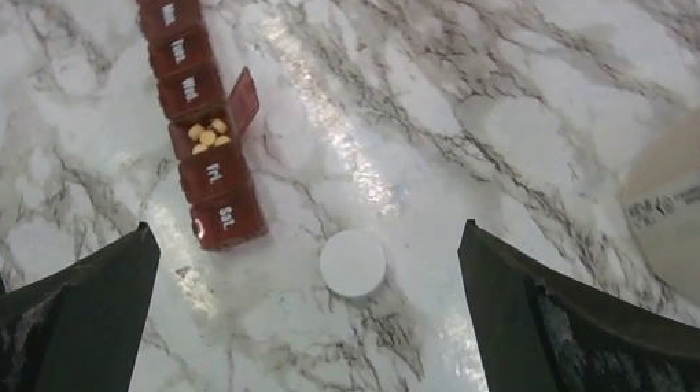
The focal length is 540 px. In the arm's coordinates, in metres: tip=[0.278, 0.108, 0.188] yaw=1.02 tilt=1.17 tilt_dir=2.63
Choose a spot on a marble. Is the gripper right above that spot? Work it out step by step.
Marble: at (471, 54)
Spot straight below the gripper: (340, 292)
Offset right in the image ~ 0.086 m
Offset up in the image ~ 0.149 m
Image right, in the arm's axes = (cos(yaw), sin(yaw)) = (cos(1.02), sin(1.02)) = (0.523, 0.852)
Image up, in the arm's axes = (-sin(yaw), cos(yaw)) = (-0.852, 0.523)
Move = offset right * image right + offset up * image up = 0.086 * (0.523, 0.852) + 0.149 * (-0.852, 0.523) = (-0.082, 0.151) m
Goal = tip + move = (0.278, 0.108) + (-0.082, 0.151) = (0.196, 0.259) m
Length of the move = sqrt((-0.082)**2 + 0.151**2) = 0.172 m
Lined up (within 0.02 m)? 0.172 >= 0.02, so no
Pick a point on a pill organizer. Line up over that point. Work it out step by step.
Pill organizer: at (228, 218)
Spot straight below the gripper: (340, 292)
Offset right in the image ~ -0.063 m
Offset up in the image ~ 0.041 m
Image right, in the arm's axes = (cos(yaw), sin(yaw)) = (cos(1.02), sin(1.02)) = (0.523, 0.852)
Image up, in the arm's axes = (-sin(yaw), cos(yaw)) = (-0.852, 0.523)
Move = offset right * image right + offset up * image up = -0.063 * (0.523, 0.852) + 0.041 * (-0.852, 0.523) = (-0.068, -0.032) m
Goal = tip + move = (0.278, 0.108) + (-0.068, -0.032) = (0.210, 0.076) m
Length of the move = sqrt((-0.068)**2 + (-0.032)**2) = 0.075 m
Already lined up (within 0.02 m)? 0.075 >= 0.02, so no
